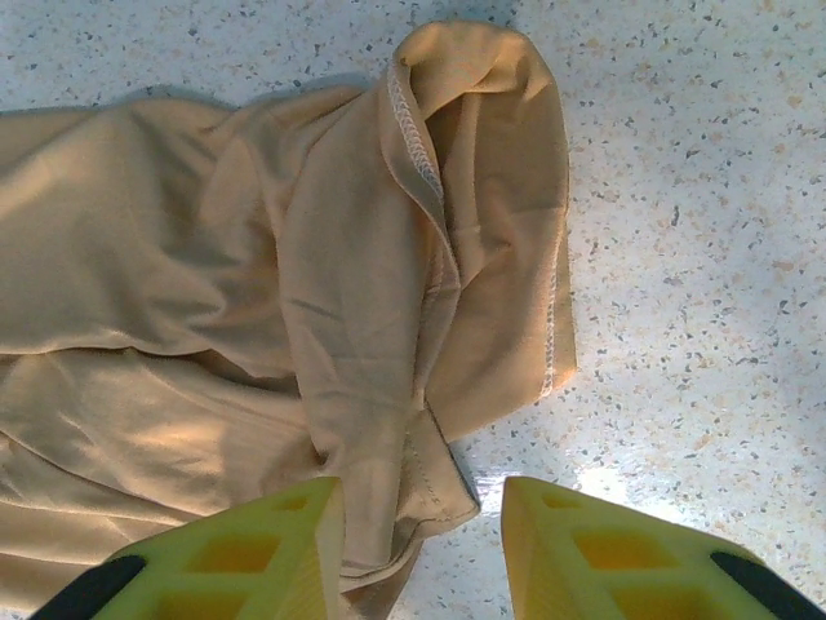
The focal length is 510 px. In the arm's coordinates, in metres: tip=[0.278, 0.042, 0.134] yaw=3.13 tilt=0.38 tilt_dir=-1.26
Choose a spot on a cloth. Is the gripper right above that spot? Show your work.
Cloth: pixel (274, 293)
Where the gripper would land: (455, 371)
Offset right in the image ≈ -0.075 m
Offset up in the image ≈ 0.033 m
Image right, in the arm's axes = (cos(yaw), sin(yaw)) = (cos(3.13), sin(3.13)) = (-1.000, 0.012)
Image up, in the arm's axes = (-sin(yaw), cos(yaw)) = (-0.012, -1.000)
Move = offset right × image right + offset up × image up = -0.075 × (-1.000, 0.012) + 0.033 × (-0.012, -1.000) = (0.075, -0.034) m
New position = tip + move = (0.278, 0.042) + (0.075, -0.034) = (0.353, 0.008) m
Distance to move = √(0.075² + (-0.034)²) = 0.082 m
Lined up (within 0.02 m)? 0.082 ≥ 0.02, so no
